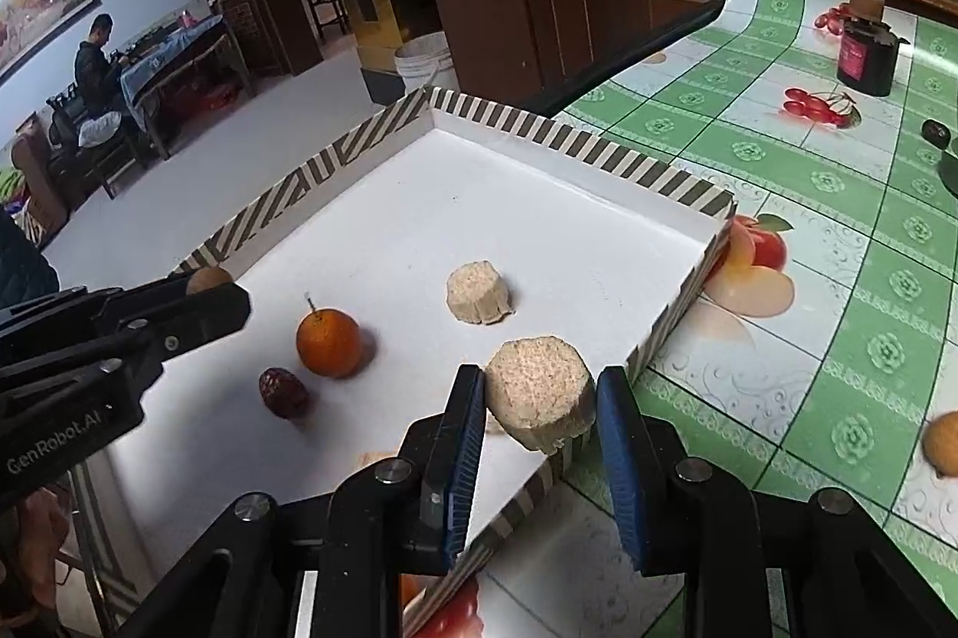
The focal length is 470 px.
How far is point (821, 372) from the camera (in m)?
0.176
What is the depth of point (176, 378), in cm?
21.1
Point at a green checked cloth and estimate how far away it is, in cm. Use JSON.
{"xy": [874, 270], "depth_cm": 20.5}
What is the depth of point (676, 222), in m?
0.234
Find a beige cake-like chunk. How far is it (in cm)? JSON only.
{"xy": [541, 390], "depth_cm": 11.5}
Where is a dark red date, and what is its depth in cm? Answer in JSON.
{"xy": [284, 392], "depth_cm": 18.6}
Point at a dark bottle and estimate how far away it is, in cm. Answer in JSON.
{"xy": [866, 56], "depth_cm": 30.9}
